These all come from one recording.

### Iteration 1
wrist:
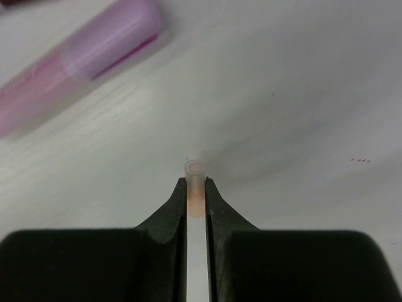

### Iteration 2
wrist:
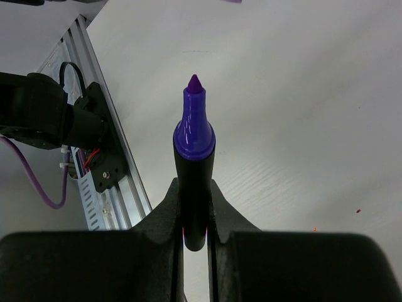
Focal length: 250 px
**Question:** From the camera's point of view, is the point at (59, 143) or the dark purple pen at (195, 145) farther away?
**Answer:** the point at (59, 143)

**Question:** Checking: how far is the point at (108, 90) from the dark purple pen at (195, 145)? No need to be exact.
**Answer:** 397 millimetres

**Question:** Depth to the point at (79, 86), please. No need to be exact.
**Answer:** 482 millimetres

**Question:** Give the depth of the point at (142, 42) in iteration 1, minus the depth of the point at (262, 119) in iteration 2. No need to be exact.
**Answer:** -164 millimetres

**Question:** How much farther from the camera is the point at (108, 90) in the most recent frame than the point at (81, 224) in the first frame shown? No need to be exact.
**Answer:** 256 millimetres

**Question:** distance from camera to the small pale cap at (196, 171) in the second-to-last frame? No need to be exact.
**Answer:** 149 millimetres

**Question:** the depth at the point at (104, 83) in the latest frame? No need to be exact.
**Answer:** 443 millimetres

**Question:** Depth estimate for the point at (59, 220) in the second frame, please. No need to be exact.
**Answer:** 441 millimetres

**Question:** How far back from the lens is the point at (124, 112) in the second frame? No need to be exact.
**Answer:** 401 millimetres

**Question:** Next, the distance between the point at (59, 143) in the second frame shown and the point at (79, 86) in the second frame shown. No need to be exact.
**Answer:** 190 millimetres

